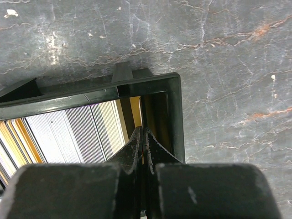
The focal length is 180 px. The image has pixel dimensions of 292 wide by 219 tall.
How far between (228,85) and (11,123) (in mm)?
209

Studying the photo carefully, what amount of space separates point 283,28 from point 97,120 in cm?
20.7

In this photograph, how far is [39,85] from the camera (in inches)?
6.93

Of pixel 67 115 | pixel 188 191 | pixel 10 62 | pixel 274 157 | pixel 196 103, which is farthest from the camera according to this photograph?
pixel 274 157

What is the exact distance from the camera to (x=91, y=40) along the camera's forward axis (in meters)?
0.165

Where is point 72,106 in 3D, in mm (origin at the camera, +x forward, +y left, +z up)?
(112, 46, 2)

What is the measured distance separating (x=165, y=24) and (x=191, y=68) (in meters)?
0.052

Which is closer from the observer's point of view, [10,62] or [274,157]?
[10,62]

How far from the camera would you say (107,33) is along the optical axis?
16.4 centimetres

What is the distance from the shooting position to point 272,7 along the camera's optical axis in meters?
0.173

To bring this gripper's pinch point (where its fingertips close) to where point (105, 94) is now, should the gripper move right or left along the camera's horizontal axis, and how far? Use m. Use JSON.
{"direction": "left", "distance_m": 0.023}

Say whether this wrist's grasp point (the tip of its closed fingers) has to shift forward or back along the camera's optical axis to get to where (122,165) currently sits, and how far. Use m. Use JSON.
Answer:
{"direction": "back", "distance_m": 0.073}

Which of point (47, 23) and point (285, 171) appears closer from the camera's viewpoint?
point (47, 23)

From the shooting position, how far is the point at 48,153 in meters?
0.149

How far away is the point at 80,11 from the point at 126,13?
1.59 inches

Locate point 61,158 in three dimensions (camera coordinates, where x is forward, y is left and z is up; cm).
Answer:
(15.4, 7.2, -4.2)

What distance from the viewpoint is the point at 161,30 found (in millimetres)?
169

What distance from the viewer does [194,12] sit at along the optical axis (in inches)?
6.54

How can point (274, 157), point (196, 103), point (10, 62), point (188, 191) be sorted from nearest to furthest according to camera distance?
point (188, 191)
point (10, 62)
point (196, 103)
point (274, 157)

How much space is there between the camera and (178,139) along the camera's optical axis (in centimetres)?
12.9

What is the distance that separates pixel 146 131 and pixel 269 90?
17.1 cm

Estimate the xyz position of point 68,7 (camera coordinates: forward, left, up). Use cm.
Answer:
(15.3, 6.6, 8.8)

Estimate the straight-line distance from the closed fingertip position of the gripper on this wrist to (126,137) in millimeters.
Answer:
17

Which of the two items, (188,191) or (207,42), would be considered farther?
(207,42)

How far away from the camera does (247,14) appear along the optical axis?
6.79 inches

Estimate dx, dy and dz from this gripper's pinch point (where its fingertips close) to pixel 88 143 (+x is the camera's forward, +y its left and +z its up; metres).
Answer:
(0.003, 0.047, -0.011)

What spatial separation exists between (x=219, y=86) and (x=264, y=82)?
55 millimetres
